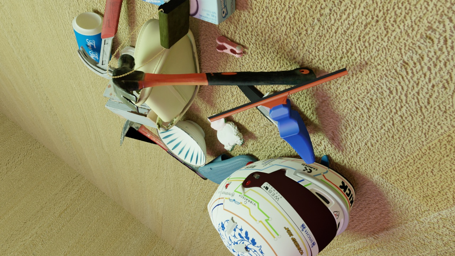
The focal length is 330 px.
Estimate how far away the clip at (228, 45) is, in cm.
61.8
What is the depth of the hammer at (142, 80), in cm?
53.9
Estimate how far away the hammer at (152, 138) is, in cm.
106.5
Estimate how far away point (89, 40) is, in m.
0.82
